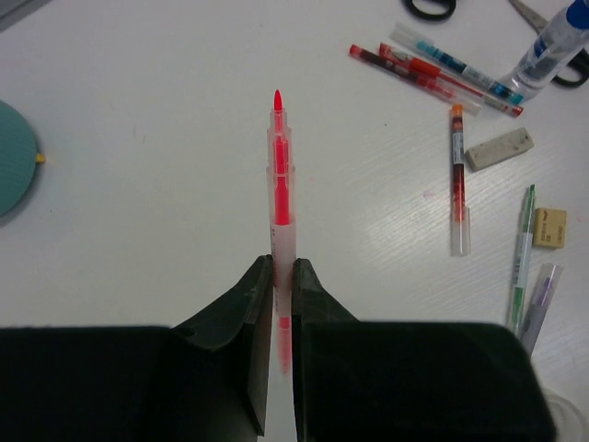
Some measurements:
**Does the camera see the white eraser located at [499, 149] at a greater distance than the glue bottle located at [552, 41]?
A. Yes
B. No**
A.

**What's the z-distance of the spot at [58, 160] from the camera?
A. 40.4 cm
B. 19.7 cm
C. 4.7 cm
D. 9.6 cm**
A.

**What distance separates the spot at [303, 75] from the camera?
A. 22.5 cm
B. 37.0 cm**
B.

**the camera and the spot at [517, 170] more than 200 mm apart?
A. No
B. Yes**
B.

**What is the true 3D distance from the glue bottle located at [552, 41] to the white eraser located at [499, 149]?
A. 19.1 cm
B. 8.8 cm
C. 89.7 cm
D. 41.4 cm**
B.

